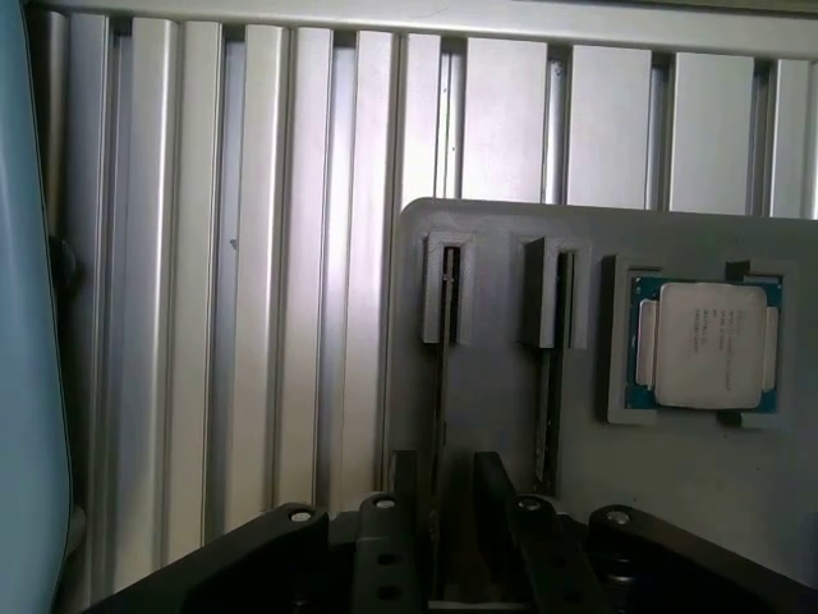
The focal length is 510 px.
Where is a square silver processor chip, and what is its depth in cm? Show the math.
Position in the image: (707, 343)
Opposite edges: (707, 408), (713, 282)
Span in the image = sqrt((713 - 707)^2 + (408 - 282)^2) = 126 px
Real span ≈ 4.2 cm
Depth = focal length * real span / span in the image = 510 * 4.2 / 126 = 17.0 cm
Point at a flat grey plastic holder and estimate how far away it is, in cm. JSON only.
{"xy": [663, 493], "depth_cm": 18.1}
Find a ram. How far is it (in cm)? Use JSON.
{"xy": [444, 371], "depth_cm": 15.4}
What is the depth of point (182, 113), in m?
0.18
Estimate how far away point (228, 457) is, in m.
0.18
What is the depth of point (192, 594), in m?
0.08
